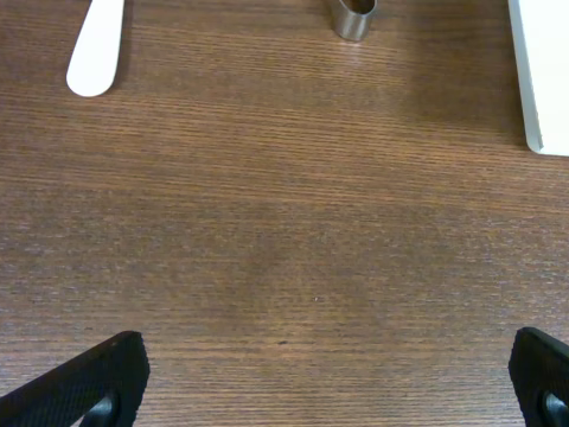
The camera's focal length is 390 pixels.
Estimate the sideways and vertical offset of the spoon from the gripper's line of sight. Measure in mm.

120 millimetres left, 54 millimetres up

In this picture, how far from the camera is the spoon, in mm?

Roughly 191 millimetres

